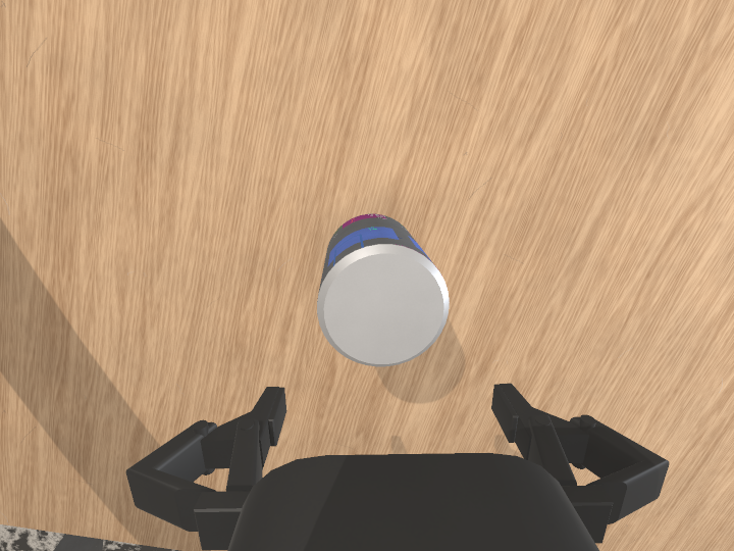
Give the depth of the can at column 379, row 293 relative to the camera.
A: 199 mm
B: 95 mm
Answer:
A
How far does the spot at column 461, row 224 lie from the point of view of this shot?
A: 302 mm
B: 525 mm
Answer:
A
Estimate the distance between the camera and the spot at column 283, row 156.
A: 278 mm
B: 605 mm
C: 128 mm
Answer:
A
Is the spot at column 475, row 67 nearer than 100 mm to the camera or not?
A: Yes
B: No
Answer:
B
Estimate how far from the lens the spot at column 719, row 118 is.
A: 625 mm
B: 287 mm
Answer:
B
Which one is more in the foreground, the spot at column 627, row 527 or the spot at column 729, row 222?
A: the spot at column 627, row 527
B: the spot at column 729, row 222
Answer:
B
